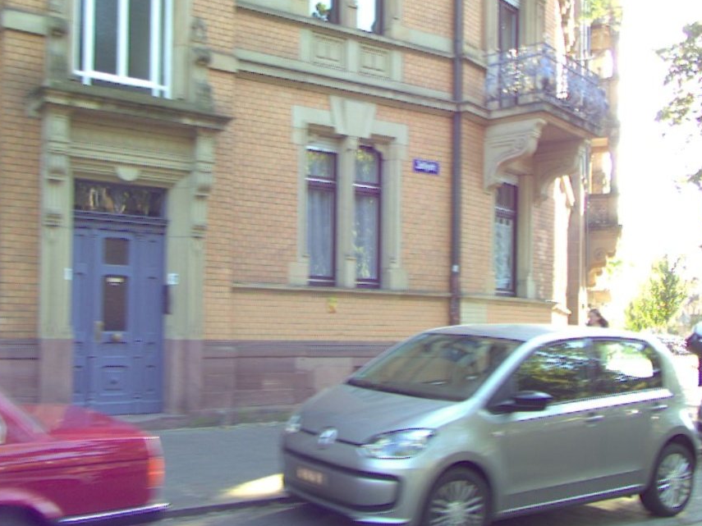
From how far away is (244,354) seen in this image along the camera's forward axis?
1062 centimetres

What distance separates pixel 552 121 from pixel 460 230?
8.30 feet

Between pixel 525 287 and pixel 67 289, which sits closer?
pixel 67 289

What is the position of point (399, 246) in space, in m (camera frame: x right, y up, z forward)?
(0.69, 0.23, 12.55)

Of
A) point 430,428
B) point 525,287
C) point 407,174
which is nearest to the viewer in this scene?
point 430,428

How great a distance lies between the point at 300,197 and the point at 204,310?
2.26 meters

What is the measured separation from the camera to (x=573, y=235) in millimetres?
24181

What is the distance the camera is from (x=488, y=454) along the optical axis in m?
5.58

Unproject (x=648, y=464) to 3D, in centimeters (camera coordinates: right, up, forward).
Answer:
(233, -156, 685)

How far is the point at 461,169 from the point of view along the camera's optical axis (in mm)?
13313

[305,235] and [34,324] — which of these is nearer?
[34,324]

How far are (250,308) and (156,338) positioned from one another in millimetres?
1398

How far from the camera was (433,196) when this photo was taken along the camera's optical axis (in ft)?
42.8

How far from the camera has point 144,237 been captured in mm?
9969

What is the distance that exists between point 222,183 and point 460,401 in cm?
573

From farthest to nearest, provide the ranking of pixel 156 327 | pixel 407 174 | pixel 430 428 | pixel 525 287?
pixel 525 287 → pixel 407 174 → pixel 156 327 → pixel 430 428

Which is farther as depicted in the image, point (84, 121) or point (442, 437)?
point (84, 121)

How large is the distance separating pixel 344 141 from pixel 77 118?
13.6ft

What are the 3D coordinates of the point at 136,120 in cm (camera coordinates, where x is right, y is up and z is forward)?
(-259, 167, 961)

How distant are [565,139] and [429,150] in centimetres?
314

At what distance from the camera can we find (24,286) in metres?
8.71

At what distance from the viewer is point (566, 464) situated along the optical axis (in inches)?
239

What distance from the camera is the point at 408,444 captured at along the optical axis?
18.3 ft
